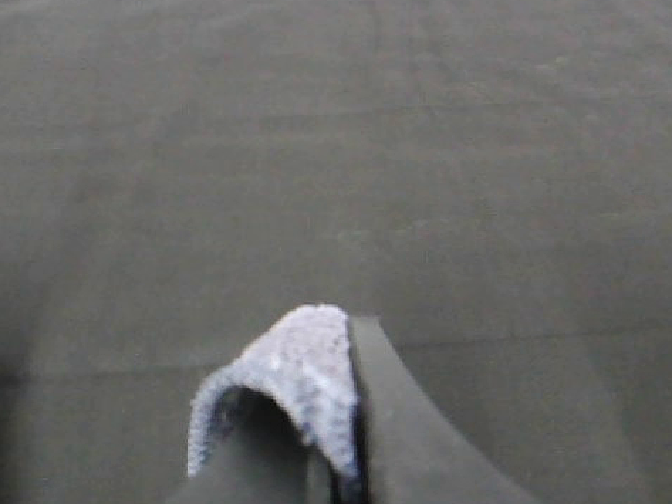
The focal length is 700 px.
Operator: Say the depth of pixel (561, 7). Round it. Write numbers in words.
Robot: eighty-nine centimetres
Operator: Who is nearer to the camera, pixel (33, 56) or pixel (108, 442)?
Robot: pixel (108, 442)
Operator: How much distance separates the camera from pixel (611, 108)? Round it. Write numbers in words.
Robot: seventy-five centimetres
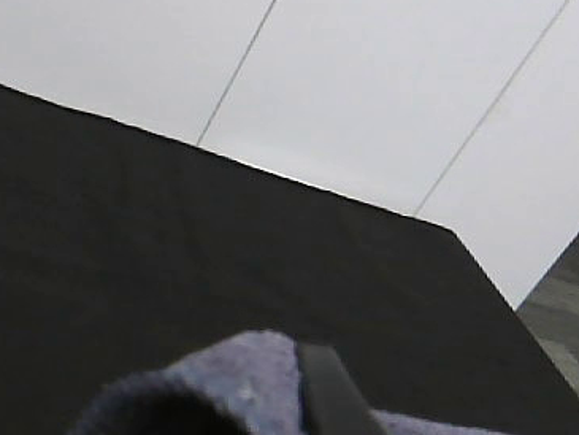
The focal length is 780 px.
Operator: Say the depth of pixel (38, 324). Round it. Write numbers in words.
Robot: sixty centimetres
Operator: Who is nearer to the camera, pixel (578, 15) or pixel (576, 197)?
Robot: pixel (578, 15)
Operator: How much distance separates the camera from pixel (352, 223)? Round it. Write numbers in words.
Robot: one hundred five centimetres
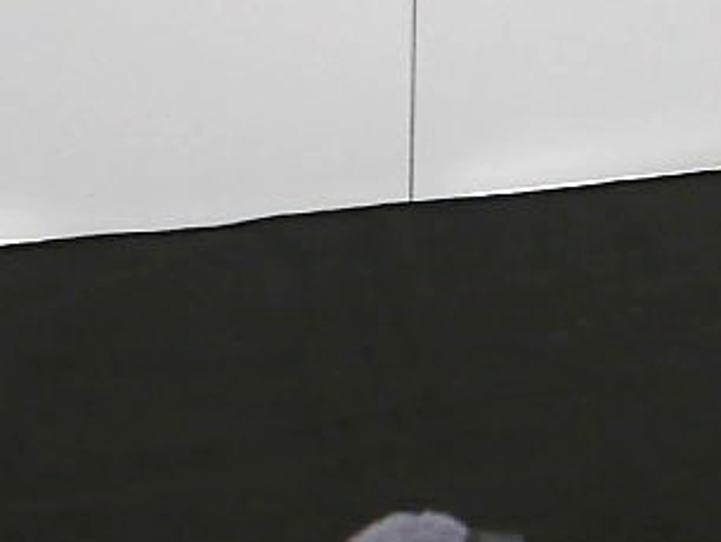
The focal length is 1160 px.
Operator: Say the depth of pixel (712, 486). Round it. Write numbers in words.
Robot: seventy-five centimetres
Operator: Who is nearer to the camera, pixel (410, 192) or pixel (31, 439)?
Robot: pixel (31, 439)
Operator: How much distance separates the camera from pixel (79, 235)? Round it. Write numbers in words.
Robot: one hundred seven centimetres
